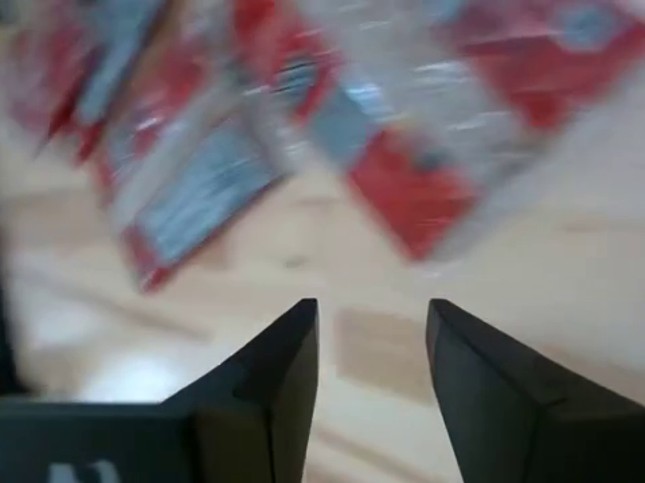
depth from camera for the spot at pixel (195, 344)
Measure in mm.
Approx. 264 millimetres
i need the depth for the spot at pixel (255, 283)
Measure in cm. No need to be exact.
Approx. 22 centimetres
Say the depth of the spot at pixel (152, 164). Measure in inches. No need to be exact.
Approx. 10 inches
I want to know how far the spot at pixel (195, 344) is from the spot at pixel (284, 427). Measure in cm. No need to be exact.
Approx. 21 centimetres
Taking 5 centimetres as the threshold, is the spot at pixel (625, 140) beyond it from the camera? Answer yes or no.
Yes
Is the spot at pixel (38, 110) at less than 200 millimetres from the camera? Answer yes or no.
No
